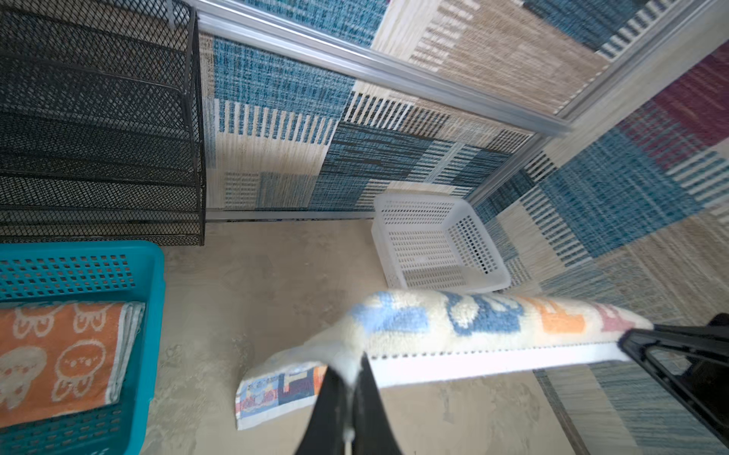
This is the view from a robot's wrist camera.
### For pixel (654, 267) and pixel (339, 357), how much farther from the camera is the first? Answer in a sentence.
The offset in depth of pixel (654, 267) relative to pixel (339, 357) is 44.0 centimetres.

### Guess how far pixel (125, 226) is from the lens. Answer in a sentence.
In camera coordinates, pixel (125, 226) has a depth of 46.7 centimetres.

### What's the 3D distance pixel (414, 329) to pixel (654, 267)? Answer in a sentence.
Pixel (414, 329) and pixel (654, 267) are 72.2 centimetres apart.

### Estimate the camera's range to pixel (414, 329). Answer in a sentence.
In this image, the depth of pixel (414, 329) is roughly 10.4 centimetres.

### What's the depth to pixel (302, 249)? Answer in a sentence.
Looking through the camera, pixel (302, 249) is about 59.7 centimetres away.

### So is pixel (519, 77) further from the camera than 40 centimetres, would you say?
yes

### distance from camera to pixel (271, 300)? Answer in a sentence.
Pixel (271, 300) has a depth from the camera of 50.6 centimetres.

